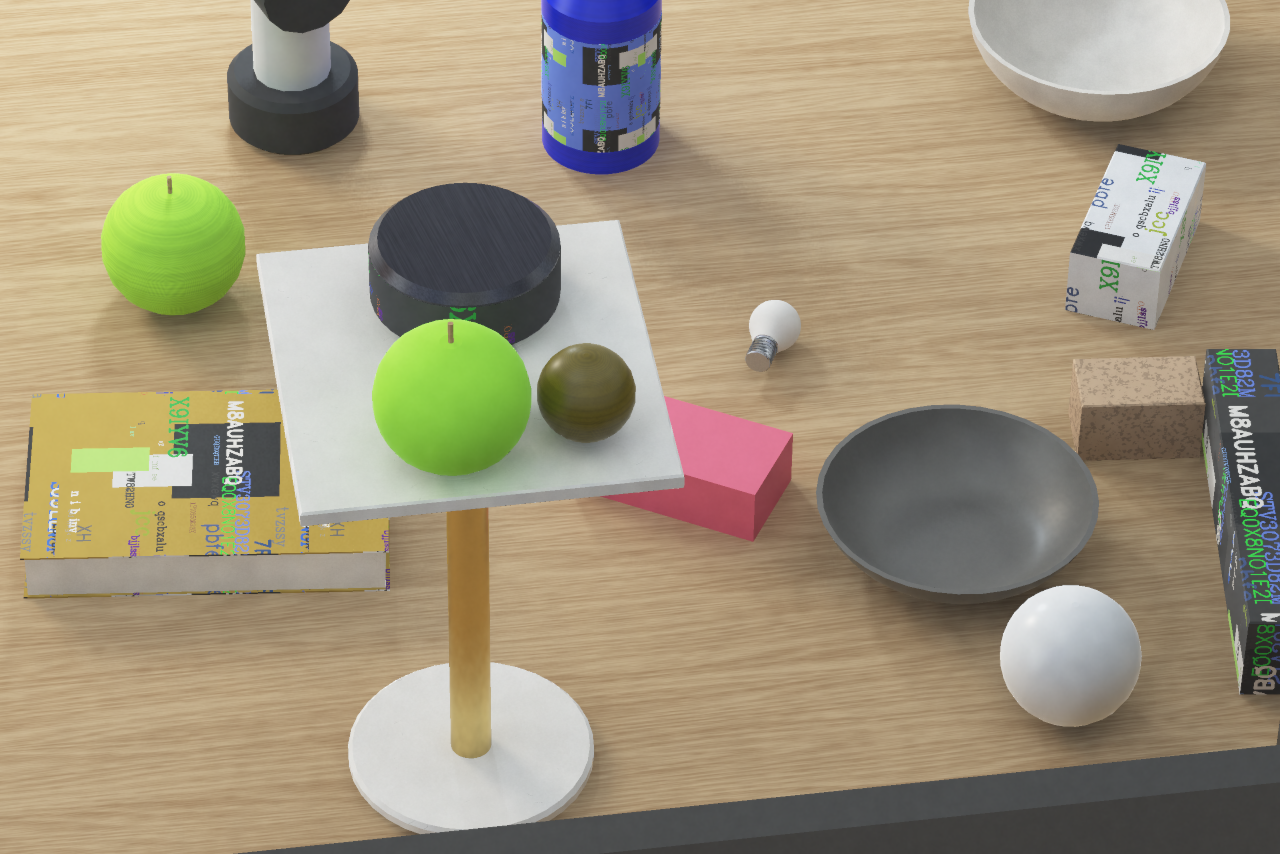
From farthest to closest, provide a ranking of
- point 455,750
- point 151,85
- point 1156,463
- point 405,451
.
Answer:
point 151,85 → point 1156,463 → point 455,750 → point 405,451

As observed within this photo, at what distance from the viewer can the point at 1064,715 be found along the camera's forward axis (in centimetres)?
236.7

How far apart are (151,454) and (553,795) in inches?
11.63

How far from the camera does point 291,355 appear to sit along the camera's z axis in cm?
221.8

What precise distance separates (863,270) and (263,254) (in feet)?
1.565

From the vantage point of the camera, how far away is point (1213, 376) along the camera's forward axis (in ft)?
8.255

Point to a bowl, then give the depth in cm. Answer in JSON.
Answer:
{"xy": [957, 502], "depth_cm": 251.0}

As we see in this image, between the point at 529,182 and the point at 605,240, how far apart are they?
42.8 centimetres

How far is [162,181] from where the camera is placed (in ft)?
8.507

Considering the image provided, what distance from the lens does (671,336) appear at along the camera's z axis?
2.609 m

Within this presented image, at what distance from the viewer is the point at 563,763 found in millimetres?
2364

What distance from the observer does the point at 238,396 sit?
2.530m

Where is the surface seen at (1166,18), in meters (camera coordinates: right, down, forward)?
(0.291, -0.226, 2.792)

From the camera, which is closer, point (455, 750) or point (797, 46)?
point (455, 750)

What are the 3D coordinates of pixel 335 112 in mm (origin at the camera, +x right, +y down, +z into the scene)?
(-163, -169, 2707)

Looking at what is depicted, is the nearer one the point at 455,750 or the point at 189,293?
the point at 455,750

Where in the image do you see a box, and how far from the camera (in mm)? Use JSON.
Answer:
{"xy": [1135, 236], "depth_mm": 2611}

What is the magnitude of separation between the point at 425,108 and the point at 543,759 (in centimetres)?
51.2

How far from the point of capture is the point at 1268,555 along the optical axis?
241.8 cm
